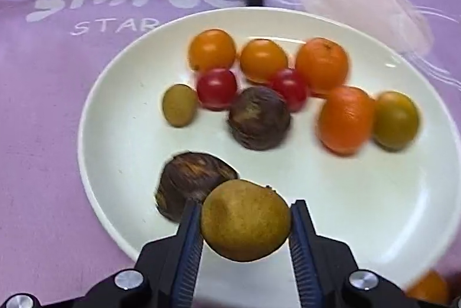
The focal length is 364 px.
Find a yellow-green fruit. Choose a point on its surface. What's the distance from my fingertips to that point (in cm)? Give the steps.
Where the fingertips would meet: pixel (243, 217), depth ≈ 13.1 cm
Yellow-green fruit: pixel (245, 220), depth ≈ 10.6 cm
Ahead = object depth - fingertip depth = 10.6 - 13.1 = -2.5 cm
Right of the fingertips ≈ 0.1 cm
Down from the fingertips ≈ -0.6 cm
Distance = √(ahead² + right² + down²) = √((-2.5)² + 0.1² + (-0.6)²) = 2.6 cm
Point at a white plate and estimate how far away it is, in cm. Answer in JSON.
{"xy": [398, 207], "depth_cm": 21.8}
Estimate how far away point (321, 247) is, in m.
0.094
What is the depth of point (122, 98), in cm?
24.6
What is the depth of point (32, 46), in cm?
29.7
